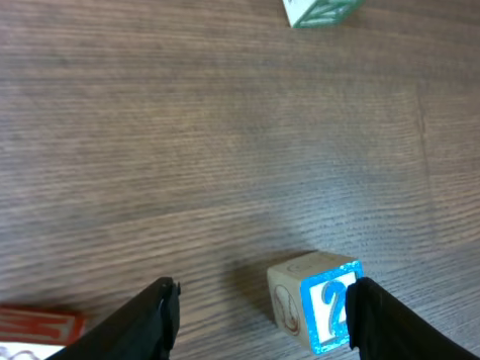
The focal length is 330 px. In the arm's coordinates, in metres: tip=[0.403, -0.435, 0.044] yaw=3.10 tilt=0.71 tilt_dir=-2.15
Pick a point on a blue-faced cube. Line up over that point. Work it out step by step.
Blue-faced cube: pixel (310, 280)
Going straight down, the gripper lands at: (220, 272)
Offset right in the picture ≈ 0.026 m
Offset up in the picture ≈ 0.000 m
Picture right, in the arm's axes = (cos(yaw), sin(yaw)) = (cos(3.10), sin(3.10)) = (-0.999, 0.042)
Picture up, in the arm's axes = (-sin(yaw), cos(yaw)) = (-0.042, -0.999)
Move = offset right × picture right + offset up × picture up = 0.026 × (-0.999, 0.042) + 0.000 × (-0.042, -0.999) = (-0.026, 0.001) m
Goal = tip + move = (0.403, -0.435) + (-0.026, 0.001) = (0.377, -0.434) m
Length of the move = √((-0.026)² + 0.001²) = 0.026 m
Already lined up (within 0.02 m)? 0.026 ≥ 0.02, so no
